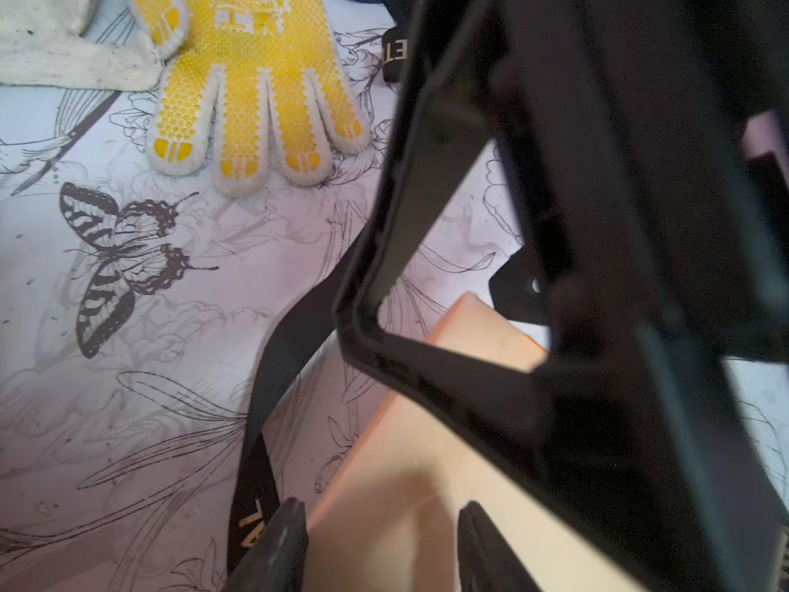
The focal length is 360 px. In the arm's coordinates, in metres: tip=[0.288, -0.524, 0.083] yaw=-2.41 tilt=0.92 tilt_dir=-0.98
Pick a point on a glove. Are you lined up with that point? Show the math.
Glove: at (255, 62)
Spot straight below the gripper: (384, 520)
Gap right in the picture ≈ -0.072 m
Gap up in the picture ≈ 0.237 m
Picture right, in the arm's axes = (cos(yaw), sin(yaw)) = (cos(-2.41), sin(-2.41)) = (-0.744, -0.668)
Picture up, in the arm's axes = (-sin(yaw), cos(yaw)) = (0.668, -0.744)
Move = gap right × picture right + gap up × picture up = -0.072 × (-0.744, -0.668) + 0.237 × (0.668, -0.744) = (0.212, -0.128) m
Target = tip + move = (0.288, -0.524) + (0.212, -0.128) = (0.500, -0.652) m
Length of the move = √(0.212² + (-0.128)²) = 0.248 m
Lined up (within 0.02 m)? 0.248 ≥ 0.02, so no
